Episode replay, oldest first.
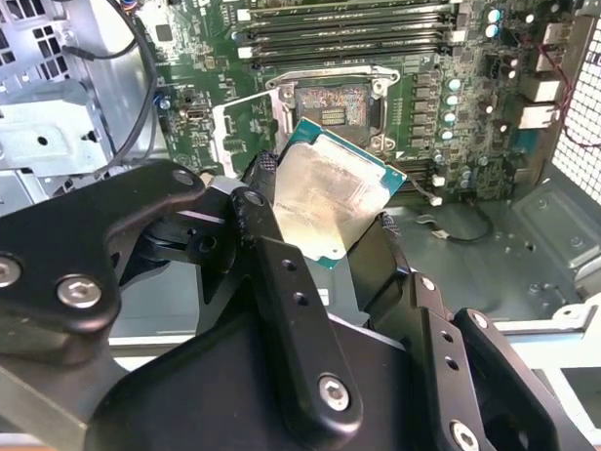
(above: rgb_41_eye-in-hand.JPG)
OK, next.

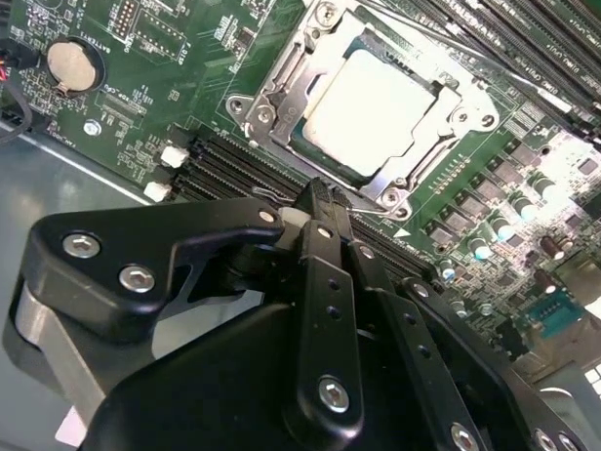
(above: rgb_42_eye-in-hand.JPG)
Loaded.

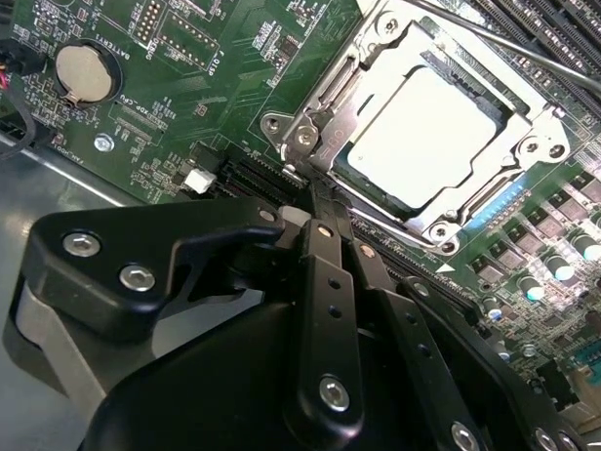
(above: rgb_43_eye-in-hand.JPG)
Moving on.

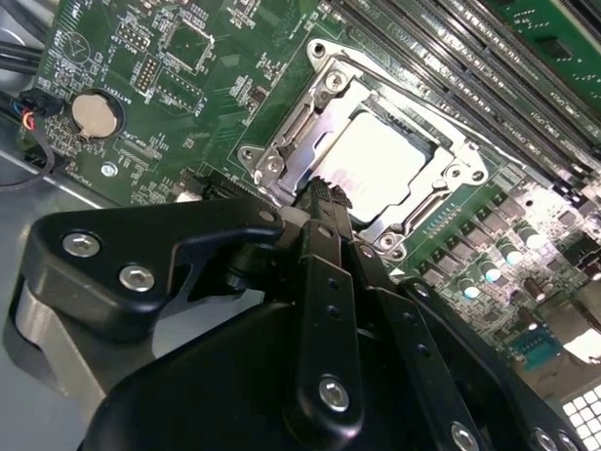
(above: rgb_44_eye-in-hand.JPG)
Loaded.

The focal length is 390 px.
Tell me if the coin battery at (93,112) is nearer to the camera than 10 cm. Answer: no
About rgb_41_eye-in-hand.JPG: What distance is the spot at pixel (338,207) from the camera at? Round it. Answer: 15 cm
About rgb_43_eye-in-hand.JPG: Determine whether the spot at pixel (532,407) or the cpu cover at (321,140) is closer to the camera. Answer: the spot at pixel (532,407)
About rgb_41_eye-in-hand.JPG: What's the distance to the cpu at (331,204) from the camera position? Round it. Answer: 15 cm
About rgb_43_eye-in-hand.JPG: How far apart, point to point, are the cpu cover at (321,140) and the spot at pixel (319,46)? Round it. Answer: 3 cm
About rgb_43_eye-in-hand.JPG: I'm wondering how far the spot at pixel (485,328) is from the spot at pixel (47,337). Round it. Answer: 17 cm
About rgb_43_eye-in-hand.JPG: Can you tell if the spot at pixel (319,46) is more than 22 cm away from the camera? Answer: no
